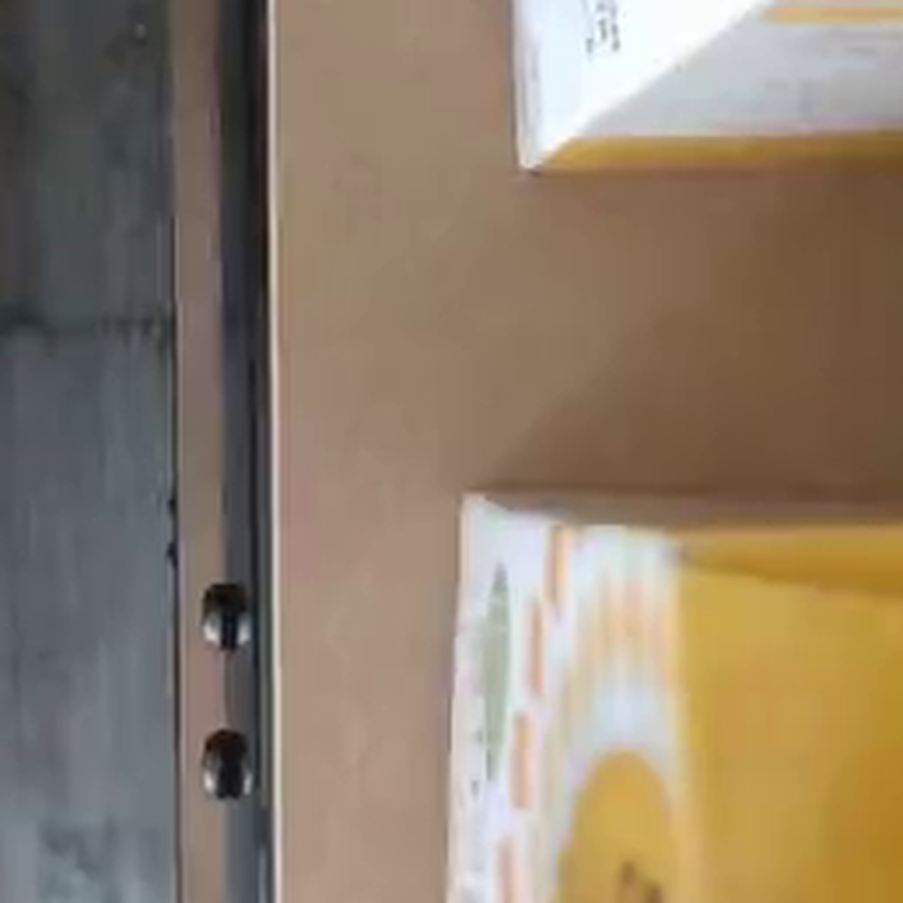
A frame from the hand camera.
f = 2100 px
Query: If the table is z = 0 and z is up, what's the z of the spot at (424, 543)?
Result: Roughly 0.0 centimetres
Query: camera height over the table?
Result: Roughly 25.1 centimetres
